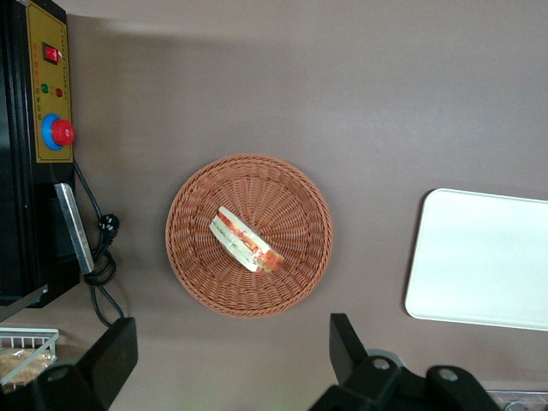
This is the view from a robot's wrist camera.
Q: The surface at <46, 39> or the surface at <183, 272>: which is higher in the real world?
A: surface at <46, 39>
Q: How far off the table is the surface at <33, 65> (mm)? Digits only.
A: 115
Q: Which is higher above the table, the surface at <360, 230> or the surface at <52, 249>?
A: surface at <52, 249>
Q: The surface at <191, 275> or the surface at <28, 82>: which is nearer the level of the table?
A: surface at <191, 275>
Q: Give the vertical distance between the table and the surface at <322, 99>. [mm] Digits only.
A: 0
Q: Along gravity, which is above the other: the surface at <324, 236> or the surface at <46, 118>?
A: surface at <46, 118>
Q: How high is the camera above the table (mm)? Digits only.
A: 629
